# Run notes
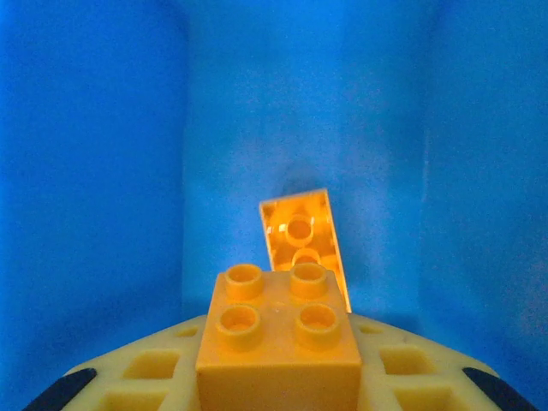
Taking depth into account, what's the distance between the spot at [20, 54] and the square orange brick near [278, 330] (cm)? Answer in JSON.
{"answer_cm": 9.2}
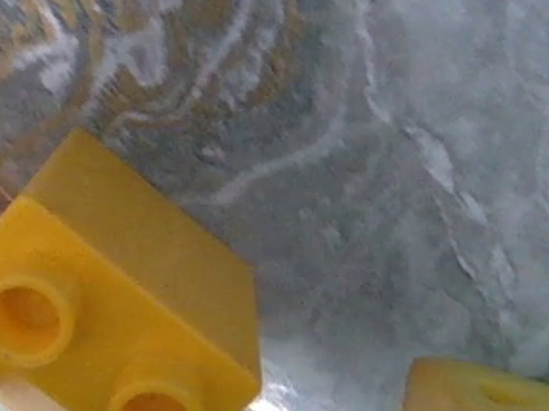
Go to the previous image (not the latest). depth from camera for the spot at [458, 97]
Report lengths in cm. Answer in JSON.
{"answer_cm": 13.7}
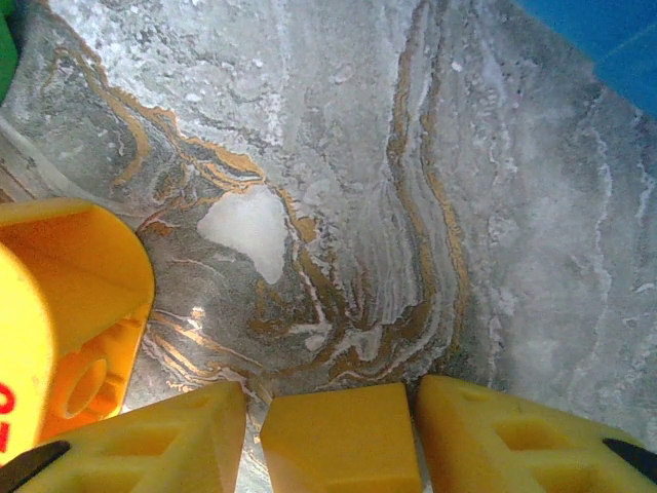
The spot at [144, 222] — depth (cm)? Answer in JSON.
{"answer_cm": 9.0}
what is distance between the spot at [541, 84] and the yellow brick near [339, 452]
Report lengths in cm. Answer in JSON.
{"answer_cm": 8.0}
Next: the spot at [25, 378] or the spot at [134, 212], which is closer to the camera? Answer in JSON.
{"answer": "spot at [25, 378]"}
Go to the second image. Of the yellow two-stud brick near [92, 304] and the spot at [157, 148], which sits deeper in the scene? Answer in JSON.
{"answer": "spot at [157, 148]"}
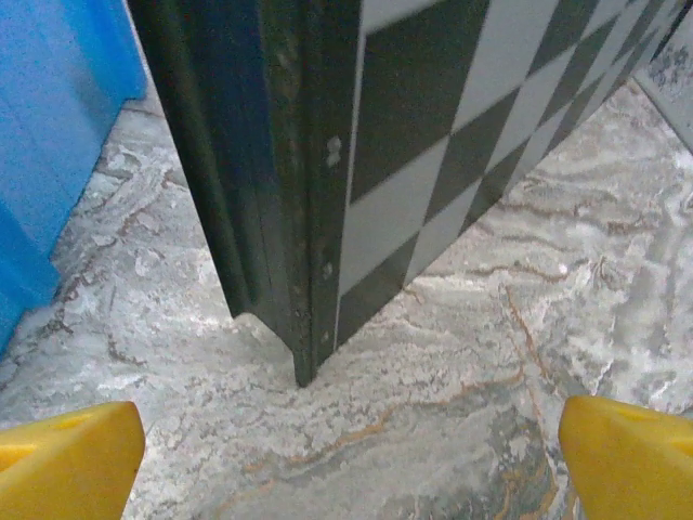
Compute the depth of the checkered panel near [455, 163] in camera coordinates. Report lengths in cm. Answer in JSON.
{"answer_cm": 13.1}
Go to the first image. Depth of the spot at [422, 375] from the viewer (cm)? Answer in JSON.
{"answer_cm": 6.0}
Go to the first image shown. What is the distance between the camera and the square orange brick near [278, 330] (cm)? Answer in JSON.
{"answer_cm": 6.9}
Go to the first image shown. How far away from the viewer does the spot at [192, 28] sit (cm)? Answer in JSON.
{"answer_cm": 18.1}
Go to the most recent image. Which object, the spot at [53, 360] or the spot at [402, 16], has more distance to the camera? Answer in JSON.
{"answer": "spot at [53, 360]"}
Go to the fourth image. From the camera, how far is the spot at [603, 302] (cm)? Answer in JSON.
{"answer_cm": 18.4}
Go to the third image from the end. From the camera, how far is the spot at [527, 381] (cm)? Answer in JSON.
{"answer_cm": 8.9}
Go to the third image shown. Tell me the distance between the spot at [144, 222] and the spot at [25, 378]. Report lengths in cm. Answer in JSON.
{"answer_cm": 3.8}
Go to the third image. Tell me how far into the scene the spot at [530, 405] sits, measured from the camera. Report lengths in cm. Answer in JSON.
{"answer_cm": 7.5}
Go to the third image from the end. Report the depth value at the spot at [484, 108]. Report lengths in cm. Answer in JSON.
{"answer_cm": 9.9}
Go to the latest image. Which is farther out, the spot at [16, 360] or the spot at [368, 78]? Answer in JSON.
{"answer": "spot at [16, 360]"}
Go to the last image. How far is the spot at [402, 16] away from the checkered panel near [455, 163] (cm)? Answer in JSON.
{"answer_cm": 6.9}
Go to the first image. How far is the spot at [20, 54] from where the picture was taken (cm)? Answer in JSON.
{"answer_cm": 8.4}
